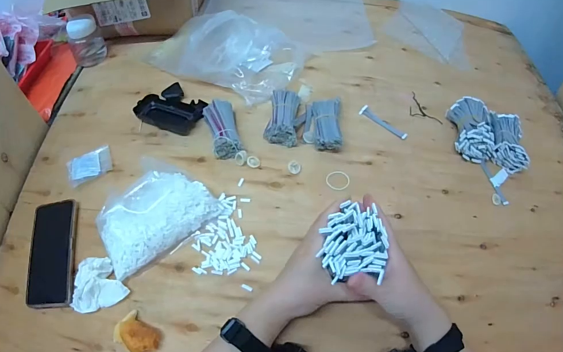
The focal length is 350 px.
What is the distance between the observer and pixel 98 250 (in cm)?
44.5

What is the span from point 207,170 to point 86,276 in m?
0.229

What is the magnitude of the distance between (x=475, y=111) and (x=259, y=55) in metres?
0.392

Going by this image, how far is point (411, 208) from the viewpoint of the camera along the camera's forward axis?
48.1 centimetres

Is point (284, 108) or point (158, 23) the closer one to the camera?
point (284, 108)

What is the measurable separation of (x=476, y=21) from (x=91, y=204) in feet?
3.428

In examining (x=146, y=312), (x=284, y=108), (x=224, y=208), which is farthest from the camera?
(x=284, y=108)

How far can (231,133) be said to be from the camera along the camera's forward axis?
19.94 inches

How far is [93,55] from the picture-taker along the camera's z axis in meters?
0.665

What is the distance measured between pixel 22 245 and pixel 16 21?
0.524 meters

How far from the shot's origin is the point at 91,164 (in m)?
0.498

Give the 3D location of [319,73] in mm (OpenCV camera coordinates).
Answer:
(72, -189, 631)

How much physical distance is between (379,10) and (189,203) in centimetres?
67.9

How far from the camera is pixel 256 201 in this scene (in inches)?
19.00

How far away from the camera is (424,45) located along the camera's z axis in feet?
2.344

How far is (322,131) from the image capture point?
51.5cm

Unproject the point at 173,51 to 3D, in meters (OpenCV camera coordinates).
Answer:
(-0.210, -0.251, 0.651)

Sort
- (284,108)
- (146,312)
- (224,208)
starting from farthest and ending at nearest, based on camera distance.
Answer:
(284,108) → (224,208) → (146,312)

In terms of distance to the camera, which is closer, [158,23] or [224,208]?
[224,208]

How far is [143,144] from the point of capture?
53.7cm

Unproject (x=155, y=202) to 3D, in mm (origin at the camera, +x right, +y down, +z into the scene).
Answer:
(-160, 33, 428)

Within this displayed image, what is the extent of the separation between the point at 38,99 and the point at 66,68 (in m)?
0.100
